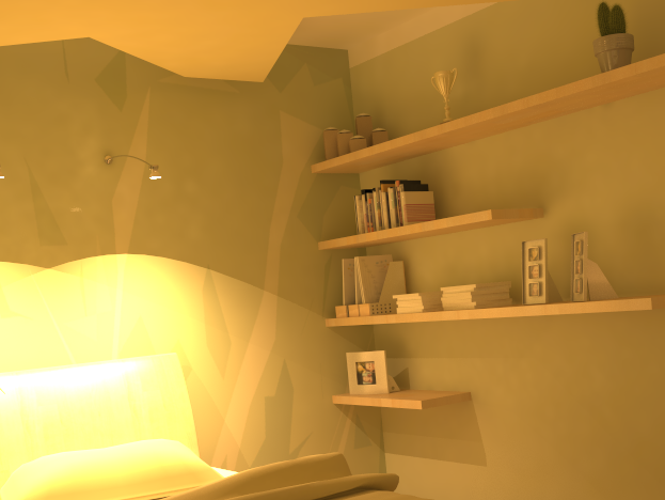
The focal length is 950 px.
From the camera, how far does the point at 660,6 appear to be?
346 centimetres

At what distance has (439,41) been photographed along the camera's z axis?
4.52 meters

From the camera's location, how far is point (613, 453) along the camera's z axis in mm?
3718

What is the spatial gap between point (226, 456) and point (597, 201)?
212 centimetres

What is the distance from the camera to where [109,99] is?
4.41 metres

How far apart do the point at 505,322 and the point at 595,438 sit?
0.68 metres

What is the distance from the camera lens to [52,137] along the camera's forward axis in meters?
4.25

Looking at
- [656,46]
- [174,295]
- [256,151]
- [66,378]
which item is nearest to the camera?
[656,46]

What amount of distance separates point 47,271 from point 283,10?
1.56 metres

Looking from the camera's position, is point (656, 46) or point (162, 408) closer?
point (656, 46)

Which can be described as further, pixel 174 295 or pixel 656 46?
pixel 174 295

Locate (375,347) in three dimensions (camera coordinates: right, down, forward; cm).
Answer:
(23, 53, 507)

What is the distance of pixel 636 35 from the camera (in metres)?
3.56

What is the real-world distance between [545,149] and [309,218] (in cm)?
142

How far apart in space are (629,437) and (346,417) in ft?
5.56

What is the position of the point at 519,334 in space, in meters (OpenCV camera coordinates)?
(0.83, 0.38, 4.14)

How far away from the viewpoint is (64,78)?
4306 mm

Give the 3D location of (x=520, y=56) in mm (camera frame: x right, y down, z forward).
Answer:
(807, -830, 4073)

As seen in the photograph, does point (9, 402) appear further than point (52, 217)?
No

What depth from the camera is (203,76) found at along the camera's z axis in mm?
4473

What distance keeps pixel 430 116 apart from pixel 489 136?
0.44 meters

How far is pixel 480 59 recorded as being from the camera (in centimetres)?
428

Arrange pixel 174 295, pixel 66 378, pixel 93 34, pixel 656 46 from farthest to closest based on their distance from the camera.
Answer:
1. pixel 174 295
2. pixel 66 378
3. pixel 93 34
4. pixel 656 46
